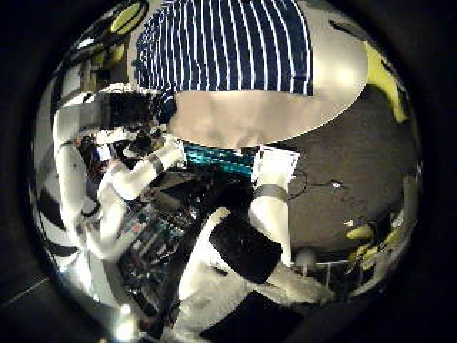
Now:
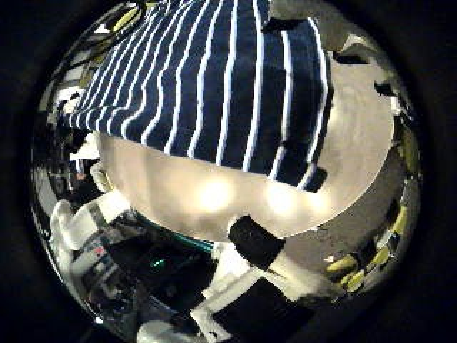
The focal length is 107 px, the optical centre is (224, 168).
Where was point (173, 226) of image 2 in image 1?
[229, 143]
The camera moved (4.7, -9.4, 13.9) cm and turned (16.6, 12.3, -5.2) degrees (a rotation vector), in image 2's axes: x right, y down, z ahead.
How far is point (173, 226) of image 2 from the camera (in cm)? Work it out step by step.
In image 1: (229, 143)
Lens distortion: too large to triangulate
Estimated depth ≈ 17.8 cm
